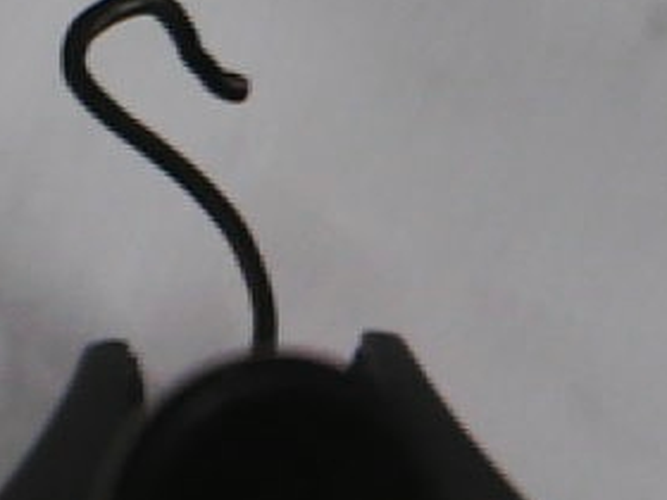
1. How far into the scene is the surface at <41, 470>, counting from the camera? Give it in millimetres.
92 millimeters
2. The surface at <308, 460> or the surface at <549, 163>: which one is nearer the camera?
The surface at <308, 460>
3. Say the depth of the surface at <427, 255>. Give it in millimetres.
173 millimeters
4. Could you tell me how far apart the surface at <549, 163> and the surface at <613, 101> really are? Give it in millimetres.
12 millimeters
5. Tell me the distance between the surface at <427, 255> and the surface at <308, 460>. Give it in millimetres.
84 millimeters
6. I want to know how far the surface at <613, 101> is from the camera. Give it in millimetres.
165 millimeters
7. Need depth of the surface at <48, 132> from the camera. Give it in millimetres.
186 millimeters
